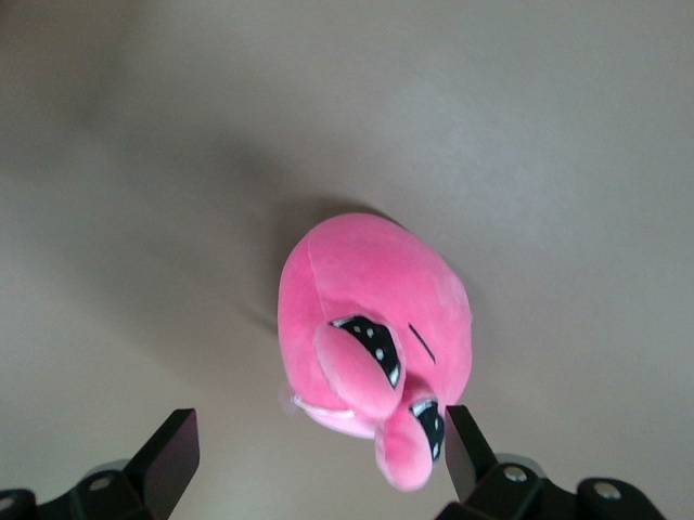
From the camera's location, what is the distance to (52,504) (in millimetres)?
103

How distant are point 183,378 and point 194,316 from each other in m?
0.076

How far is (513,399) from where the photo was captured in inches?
16.75

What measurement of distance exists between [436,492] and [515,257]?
0.281 metres

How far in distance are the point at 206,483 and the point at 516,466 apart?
48.4 centimetres

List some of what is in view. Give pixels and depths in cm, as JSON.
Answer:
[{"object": "toy", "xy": [374, 337], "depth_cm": 24.7}]

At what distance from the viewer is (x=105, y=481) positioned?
0.103 m

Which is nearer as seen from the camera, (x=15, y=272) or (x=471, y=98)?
(x=471, y=98)

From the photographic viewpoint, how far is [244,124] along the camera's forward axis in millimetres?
368

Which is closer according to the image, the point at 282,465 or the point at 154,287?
the point at 154,287

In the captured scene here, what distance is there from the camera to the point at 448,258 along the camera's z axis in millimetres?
389

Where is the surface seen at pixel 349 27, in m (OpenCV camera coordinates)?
(0.000, -0.191, 0.340)

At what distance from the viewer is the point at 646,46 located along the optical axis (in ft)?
1.074

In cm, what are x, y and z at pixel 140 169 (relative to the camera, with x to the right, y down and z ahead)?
(-19.4, -8.6, 38.7)

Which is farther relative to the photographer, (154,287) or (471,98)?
(154,287)

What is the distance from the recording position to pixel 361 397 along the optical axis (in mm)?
227

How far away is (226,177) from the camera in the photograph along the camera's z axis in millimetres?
383

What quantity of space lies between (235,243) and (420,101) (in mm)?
211
